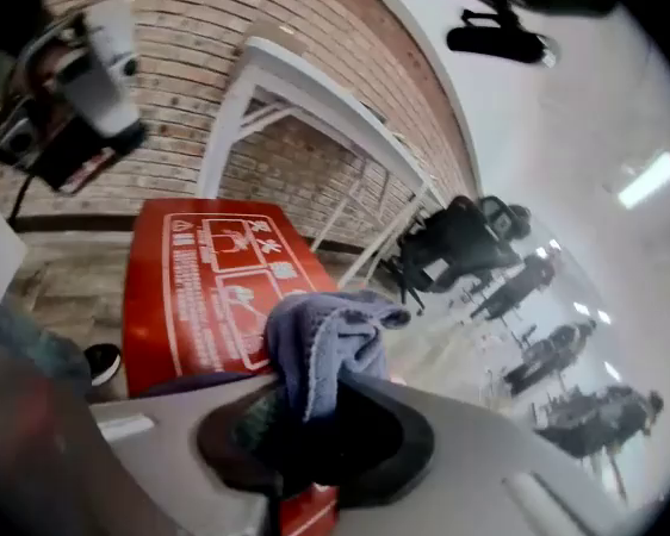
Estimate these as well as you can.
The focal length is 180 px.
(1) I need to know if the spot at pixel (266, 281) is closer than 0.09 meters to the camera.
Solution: Nope
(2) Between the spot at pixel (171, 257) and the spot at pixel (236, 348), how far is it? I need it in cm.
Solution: 9.9 centimeters
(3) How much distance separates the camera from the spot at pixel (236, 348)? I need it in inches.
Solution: 4.0 inches
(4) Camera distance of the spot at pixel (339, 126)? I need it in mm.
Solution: 369 millimeters
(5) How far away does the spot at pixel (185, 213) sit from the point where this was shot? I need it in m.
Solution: 0.161 meters
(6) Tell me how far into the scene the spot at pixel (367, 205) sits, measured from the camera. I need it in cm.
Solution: 136.2 centimeters
